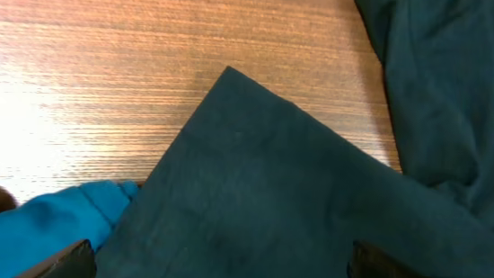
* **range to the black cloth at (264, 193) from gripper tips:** 4.6 inches
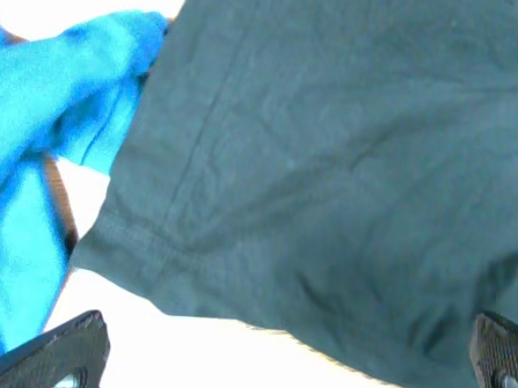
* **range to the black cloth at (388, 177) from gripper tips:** 8.3 inches
